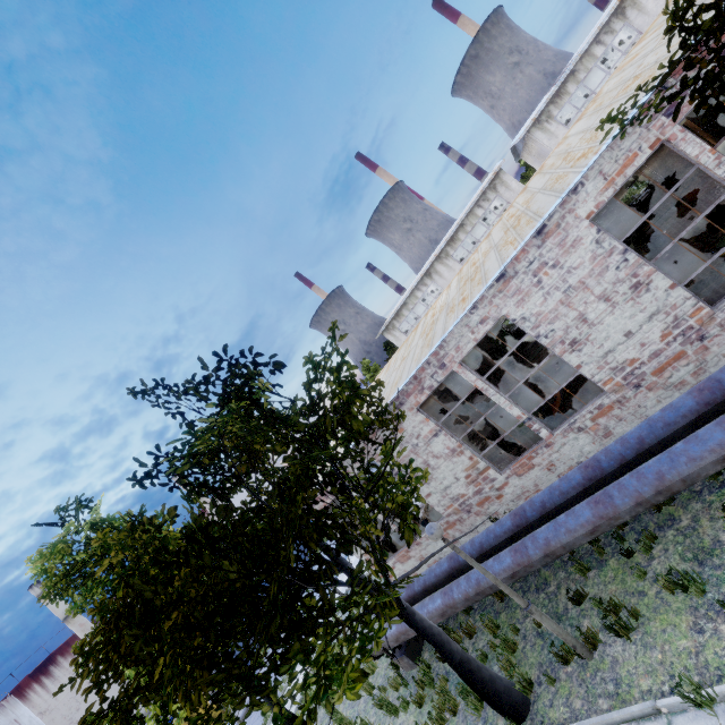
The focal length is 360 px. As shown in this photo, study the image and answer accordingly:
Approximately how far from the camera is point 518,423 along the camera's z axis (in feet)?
32.7

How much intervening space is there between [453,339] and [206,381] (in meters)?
6.90

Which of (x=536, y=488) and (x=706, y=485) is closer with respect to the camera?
(x=706, y=485)

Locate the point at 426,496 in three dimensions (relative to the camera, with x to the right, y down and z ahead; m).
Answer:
(2.10, 4.40, 11.88)

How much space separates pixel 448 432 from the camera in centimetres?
1081

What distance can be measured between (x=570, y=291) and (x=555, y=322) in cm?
76

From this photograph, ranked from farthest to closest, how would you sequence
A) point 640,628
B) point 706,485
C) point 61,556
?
point 61,556 → point 706,485 → point 640,628

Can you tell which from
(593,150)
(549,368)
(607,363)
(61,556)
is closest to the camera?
(593,150)

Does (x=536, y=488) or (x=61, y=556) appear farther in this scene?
(x=61, y=556)

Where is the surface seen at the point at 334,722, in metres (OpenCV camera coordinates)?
(-0.86, 11.18, 11.27)

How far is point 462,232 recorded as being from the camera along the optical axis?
29.0 meters

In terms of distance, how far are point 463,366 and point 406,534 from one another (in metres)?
5.35

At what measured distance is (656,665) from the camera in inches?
208

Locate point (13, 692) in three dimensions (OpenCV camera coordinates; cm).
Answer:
(-6315, 5967, 6550)

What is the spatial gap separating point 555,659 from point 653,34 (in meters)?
14.5

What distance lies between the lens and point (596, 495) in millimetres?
6637

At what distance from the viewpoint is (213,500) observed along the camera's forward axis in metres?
5.58

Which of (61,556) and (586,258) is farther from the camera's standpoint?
(61,556)

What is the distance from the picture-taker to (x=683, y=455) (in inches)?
223

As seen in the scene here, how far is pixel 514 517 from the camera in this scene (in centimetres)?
842

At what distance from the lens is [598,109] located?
9.55 metres

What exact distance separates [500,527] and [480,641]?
2722 millimetres

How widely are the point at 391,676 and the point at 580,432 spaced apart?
27.7 ft
